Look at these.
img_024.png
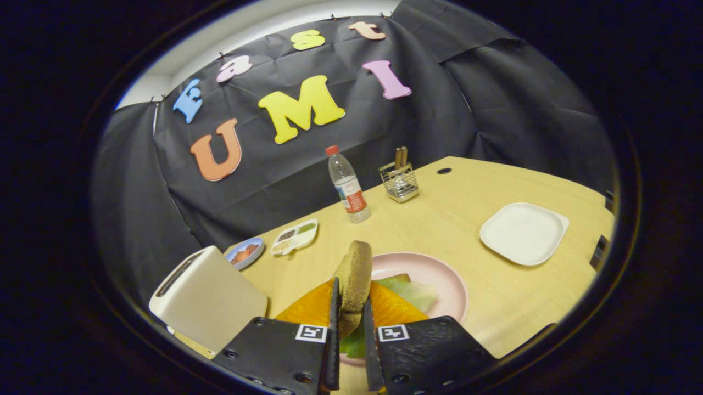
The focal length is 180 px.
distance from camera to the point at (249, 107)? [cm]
63.8
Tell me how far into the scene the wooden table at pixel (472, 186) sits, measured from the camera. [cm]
40.3
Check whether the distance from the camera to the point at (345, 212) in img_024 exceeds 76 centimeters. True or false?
false
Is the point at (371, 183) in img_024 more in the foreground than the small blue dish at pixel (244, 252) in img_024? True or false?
false
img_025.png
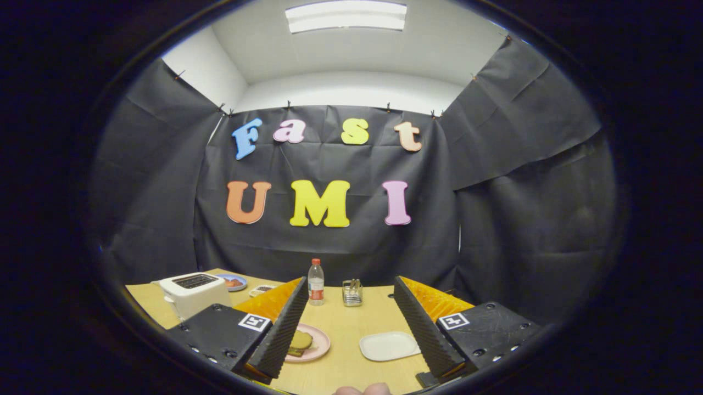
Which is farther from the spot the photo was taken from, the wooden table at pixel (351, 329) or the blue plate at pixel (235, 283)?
blue plate
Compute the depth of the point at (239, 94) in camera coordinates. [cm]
118.0
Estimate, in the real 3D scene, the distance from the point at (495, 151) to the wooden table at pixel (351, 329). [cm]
111.9
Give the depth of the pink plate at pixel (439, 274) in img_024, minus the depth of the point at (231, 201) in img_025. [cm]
-76.1
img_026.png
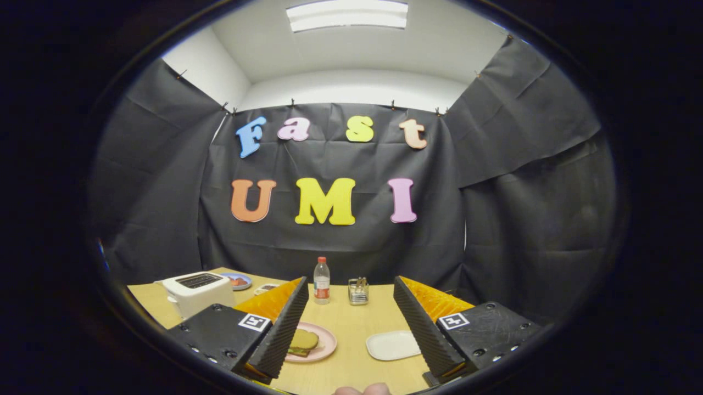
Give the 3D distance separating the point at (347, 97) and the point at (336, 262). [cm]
146.4
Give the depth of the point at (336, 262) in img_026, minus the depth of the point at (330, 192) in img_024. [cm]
14.0
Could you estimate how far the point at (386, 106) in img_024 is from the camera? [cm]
74.8
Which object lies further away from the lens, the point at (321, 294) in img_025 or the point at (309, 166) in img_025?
point at (309, 166) in img_025
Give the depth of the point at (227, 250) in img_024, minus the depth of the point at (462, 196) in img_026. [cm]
-39.7
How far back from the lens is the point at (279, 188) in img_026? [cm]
102.9
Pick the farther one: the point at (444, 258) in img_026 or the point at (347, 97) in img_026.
point at (347, 97) in img_026
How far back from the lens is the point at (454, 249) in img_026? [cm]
96.9
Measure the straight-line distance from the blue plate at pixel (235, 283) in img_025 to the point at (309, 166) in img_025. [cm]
89.9
